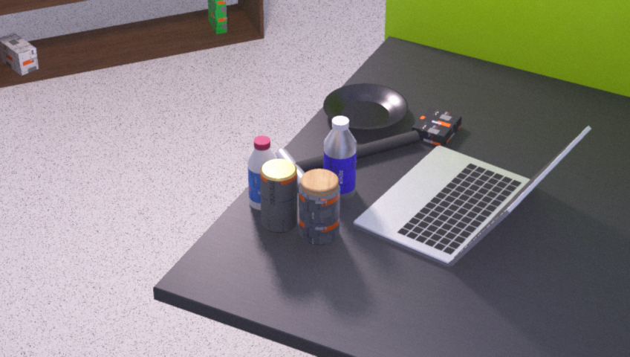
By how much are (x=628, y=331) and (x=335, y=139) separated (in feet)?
2.048

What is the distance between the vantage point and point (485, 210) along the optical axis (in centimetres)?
261.9

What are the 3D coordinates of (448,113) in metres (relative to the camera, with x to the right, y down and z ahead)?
(0.266, -0.130, 2.861)

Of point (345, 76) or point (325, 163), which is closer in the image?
point (325, 163)

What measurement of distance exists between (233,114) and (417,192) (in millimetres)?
1761

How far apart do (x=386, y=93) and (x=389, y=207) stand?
385 millimetres

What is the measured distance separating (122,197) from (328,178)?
5.262ft

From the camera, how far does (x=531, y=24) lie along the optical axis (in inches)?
117.34

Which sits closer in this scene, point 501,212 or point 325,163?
point 501,212

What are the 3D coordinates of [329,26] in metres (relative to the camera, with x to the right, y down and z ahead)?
(0.049, -0.509, 4.801)

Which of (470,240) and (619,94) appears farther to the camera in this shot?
(619,94)

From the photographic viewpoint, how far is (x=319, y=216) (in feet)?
8.240

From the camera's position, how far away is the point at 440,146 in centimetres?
278.9

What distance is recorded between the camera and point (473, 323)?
238.6 cm

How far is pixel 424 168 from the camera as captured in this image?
2.730m

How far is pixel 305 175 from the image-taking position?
2.518 metres

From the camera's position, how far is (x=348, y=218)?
103.20 inches
